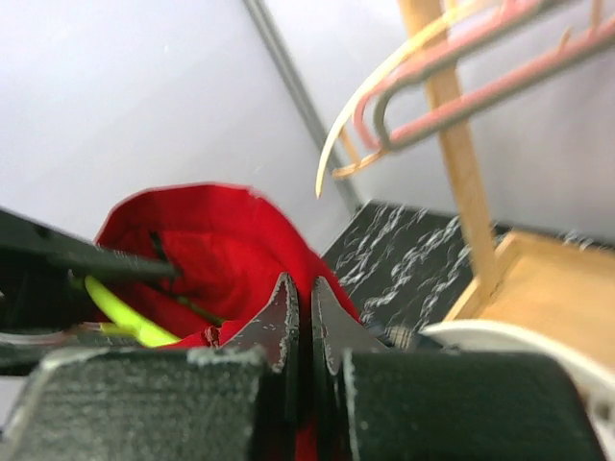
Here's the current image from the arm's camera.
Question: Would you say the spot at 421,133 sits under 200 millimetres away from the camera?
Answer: no

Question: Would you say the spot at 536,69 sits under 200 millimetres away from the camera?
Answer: no

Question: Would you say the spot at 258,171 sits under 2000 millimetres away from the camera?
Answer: yes

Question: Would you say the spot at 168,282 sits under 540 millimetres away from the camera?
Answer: yes

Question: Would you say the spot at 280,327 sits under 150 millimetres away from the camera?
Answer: yes

